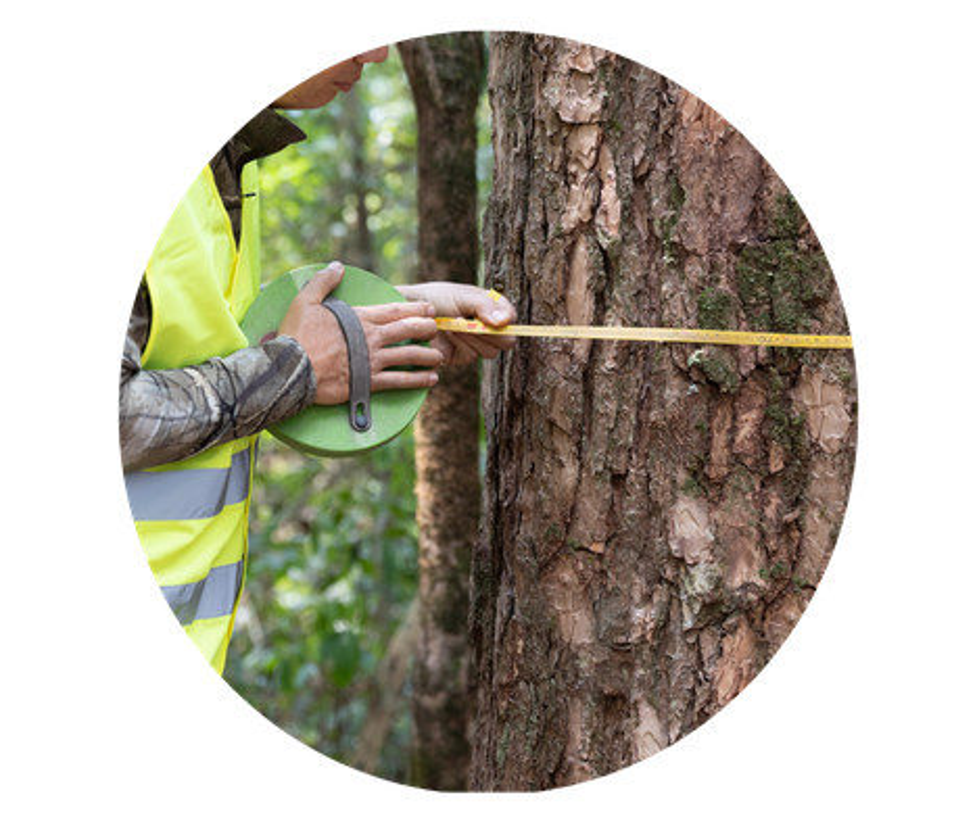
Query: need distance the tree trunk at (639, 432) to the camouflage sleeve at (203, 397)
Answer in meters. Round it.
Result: 0.52 meters
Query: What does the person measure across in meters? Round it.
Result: 0.43 meters
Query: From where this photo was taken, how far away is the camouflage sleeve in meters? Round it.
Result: 1.06 meters
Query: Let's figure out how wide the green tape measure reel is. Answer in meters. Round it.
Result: 0.22 meters
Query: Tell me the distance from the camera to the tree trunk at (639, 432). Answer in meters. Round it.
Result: 1.14 meters
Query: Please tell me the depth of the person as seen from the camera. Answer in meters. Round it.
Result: 1.08 meters
